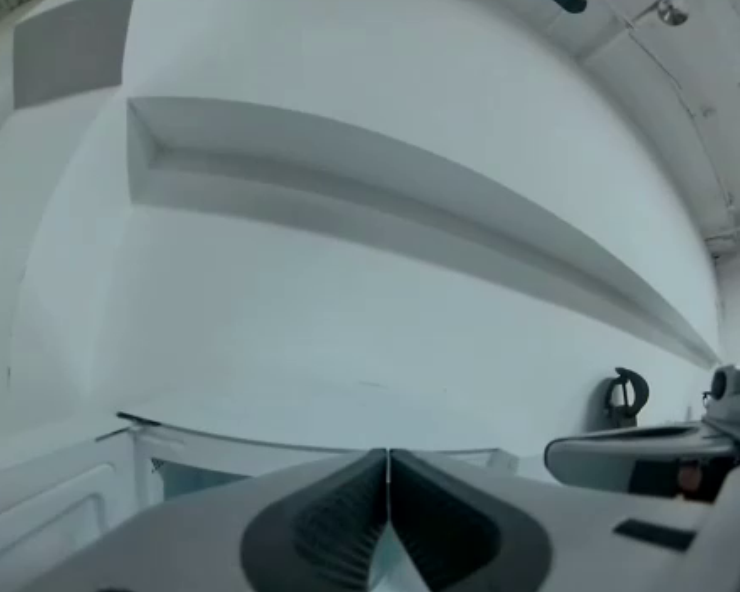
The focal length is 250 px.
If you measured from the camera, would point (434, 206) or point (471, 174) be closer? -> Point (471, 174).
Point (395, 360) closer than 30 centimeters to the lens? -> No.
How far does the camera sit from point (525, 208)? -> Approximately 52.2 centimeters.
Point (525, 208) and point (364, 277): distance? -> Approximately 40.5 centimeters.
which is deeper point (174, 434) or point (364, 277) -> Point (364, 277).
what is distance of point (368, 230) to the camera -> Approximately 54.5 centimeters.
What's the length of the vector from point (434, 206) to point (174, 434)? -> Approximately 63.6 centimeters.
